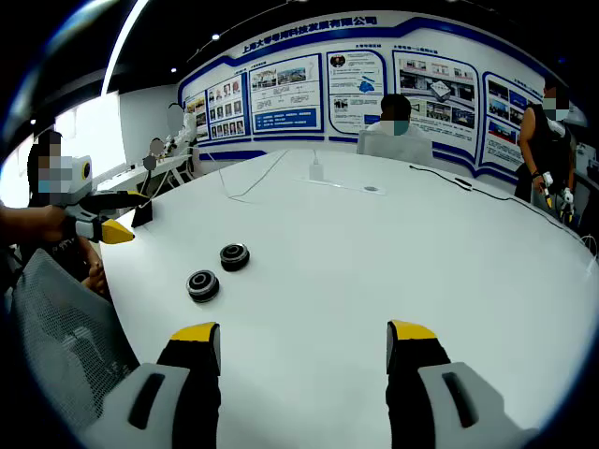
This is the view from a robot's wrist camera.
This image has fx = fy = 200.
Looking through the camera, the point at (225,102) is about 2.59 meters away.
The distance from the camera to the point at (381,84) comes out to 1.53 meters.
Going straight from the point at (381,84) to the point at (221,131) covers 2.68 meters.
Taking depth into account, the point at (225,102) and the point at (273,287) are 3.48 meters apart.
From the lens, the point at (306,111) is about 2.13 meters away.
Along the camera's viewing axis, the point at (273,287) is 0.23 meters out.
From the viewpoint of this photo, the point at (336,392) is 0.12 meters away.
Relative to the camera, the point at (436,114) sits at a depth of 1.40 meters.
